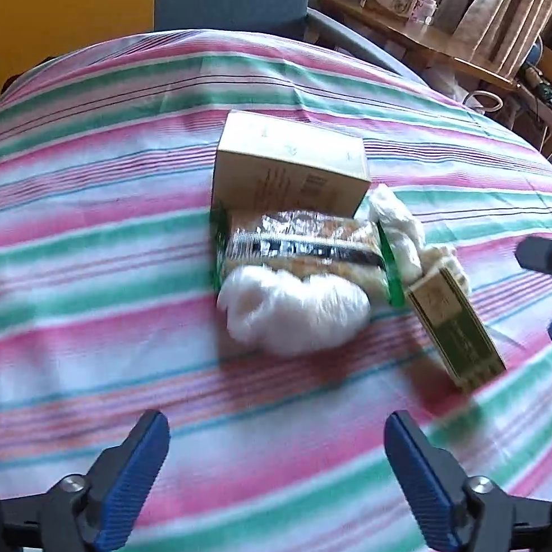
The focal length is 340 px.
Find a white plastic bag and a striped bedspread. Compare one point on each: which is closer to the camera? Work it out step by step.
White plastic bag: pixel (281, 313), depth ≈ 16.3 cm
Striped bedspread: pixel (45, 248), depth ≈ 18.5 cm
Comparison: 16.3 < 18.5
Answer: white plastic bag
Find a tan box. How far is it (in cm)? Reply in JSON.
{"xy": [272, 164], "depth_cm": 19.5}
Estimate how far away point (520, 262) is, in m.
0.14
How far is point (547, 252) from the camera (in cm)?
13.1
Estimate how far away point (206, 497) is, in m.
0.14
